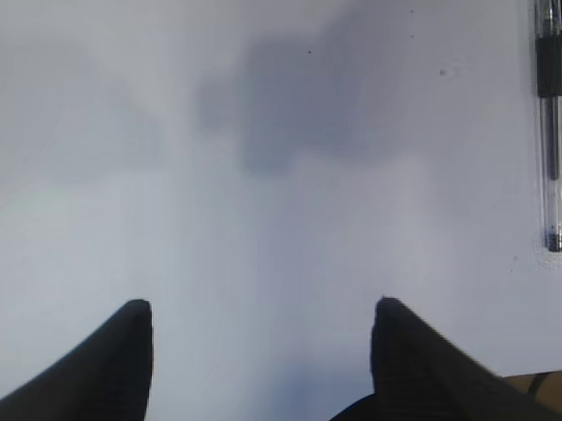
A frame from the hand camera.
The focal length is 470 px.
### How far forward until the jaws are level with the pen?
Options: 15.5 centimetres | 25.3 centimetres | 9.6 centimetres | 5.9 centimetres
15.5 centimetres

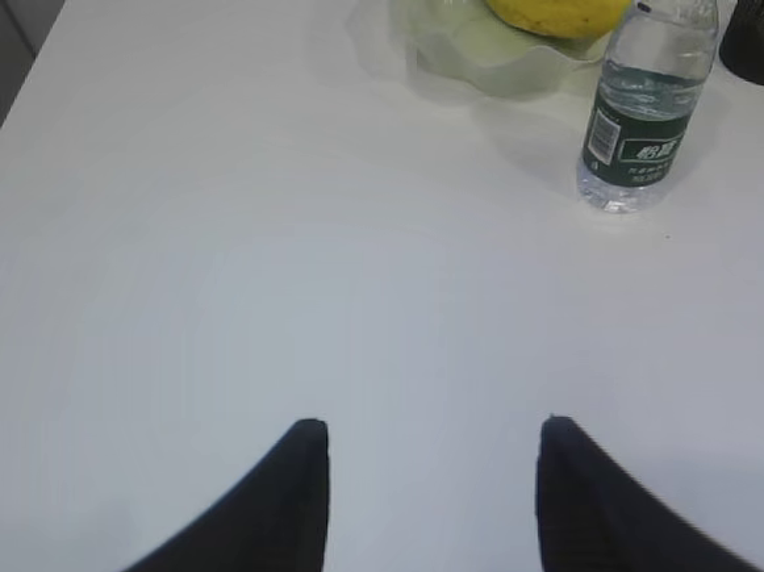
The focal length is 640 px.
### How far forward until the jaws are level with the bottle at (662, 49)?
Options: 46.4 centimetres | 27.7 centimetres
27.7 centimetres

